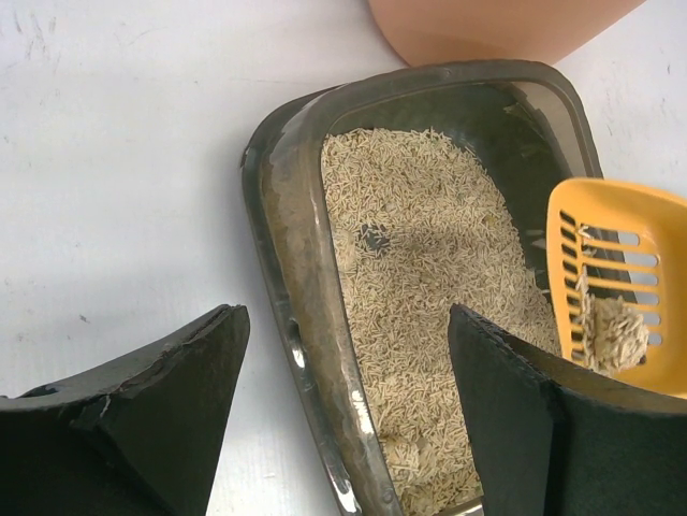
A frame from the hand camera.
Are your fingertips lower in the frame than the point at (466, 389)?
Nope.
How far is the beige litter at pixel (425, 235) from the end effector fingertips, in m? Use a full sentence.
The beige litter at pixel (425, 235) is located 0.212 m from the end effector's fingertips.
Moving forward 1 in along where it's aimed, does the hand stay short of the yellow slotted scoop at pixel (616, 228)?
Yep.
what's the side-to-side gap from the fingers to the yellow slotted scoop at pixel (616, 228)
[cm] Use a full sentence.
Lining my fingers up with the yellow slotted scoop at pixel (616, 228) takes a sideways move of 14.6 cm to the right.
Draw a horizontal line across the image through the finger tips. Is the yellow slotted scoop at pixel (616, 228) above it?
Yep.
